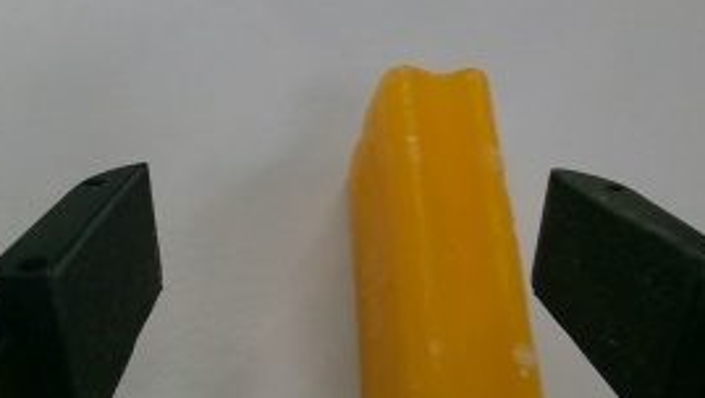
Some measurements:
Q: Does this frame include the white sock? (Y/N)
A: N.
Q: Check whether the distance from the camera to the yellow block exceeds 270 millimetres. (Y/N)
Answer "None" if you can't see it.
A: N.
